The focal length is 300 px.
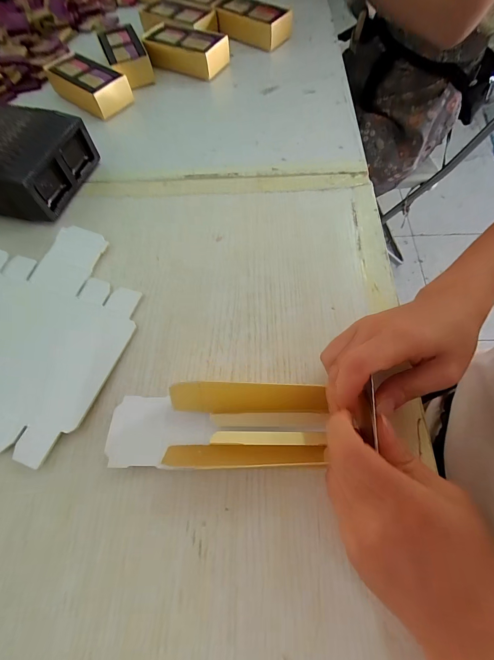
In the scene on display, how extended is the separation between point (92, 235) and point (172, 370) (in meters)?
0.17

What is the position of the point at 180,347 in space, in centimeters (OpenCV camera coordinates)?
(-5.8, 1.5, 26.3)

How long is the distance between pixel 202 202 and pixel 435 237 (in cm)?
118.3

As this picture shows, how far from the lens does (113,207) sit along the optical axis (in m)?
0.34

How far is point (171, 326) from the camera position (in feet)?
0.89

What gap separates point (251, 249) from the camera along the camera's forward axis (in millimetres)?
303

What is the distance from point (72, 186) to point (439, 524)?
1.402 feet

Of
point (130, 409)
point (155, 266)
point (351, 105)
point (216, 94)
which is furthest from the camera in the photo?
point (216, 94)

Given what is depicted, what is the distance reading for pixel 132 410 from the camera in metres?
0.24

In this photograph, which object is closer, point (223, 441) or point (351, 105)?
point (223, 441)

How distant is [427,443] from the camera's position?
0.22m

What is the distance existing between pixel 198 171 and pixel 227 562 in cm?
37.4

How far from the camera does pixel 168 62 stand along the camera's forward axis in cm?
44.6

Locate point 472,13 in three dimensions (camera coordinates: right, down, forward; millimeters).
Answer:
(343, -481, 462)

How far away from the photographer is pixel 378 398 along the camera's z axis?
19.1 centimetres

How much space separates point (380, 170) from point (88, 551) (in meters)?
0.80

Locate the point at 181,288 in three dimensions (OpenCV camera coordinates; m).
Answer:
(-0.063, -0.040, 0.291)

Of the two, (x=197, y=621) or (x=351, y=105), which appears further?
(x=351, y=105)

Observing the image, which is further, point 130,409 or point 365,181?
point 365,181

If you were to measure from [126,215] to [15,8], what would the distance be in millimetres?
537

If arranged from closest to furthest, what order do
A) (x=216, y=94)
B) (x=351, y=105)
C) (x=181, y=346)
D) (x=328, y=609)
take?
(x=328, y=609) < (x=181, y=346) < (x=351, y=105) < (x=216, y=94)

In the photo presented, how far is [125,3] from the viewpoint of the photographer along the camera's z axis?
57.3cm

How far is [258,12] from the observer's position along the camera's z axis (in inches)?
18.09
